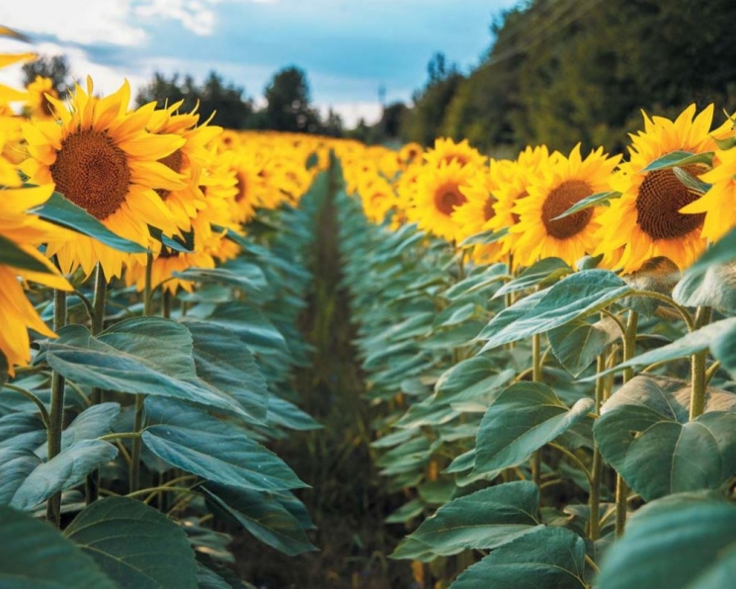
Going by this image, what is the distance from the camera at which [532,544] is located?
1.49 meters

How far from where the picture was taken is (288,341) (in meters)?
5.05

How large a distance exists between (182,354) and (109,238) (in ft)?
0.81

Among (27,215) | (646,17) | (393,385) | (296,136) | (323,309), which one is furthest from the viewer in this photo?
(296,136)

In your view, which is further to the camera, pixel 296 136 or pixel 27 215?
pixel 296 136

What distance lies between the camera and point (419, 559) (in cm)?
249

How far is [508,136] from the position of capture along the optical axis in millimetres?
17266

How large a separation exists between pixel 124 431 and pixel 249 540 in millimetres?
1640

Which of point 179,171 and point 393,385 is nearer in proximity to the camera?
point 179,171

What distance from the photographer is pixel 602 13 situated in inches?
448

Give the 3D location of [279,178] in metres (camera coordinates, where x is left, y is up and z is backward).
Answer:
(0.61, 0.79, -5.63)

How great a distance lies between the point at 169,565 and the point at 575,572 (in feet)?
2.30

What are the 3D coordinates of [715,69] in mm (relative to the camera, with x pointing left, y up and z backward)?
(-4047, 2616, -9625)

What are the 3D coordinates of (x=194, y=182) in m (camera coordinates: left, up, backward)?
(0.41, 0.26, -1.94)

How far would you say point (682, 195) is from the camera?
1.68 meters

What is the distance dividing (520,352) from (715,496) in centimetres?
172

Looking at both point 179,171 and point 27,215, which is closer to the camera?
point 27,215

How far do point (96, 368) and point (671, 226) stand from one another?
3.77ft

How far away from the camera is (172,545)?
1.28 m

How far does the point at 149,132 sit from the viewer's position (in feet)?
5.69

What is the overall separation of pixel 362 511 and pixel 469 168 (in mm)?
1710

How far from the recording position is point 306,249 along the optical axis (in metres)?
10.5

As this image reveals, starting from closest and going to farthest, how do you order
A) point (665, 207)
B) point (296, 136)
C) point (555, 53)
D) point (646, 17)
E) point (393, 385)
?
point (665, 207) → point (393, 385) → point (646, 17) → point (555, 53) → point (296, 136)
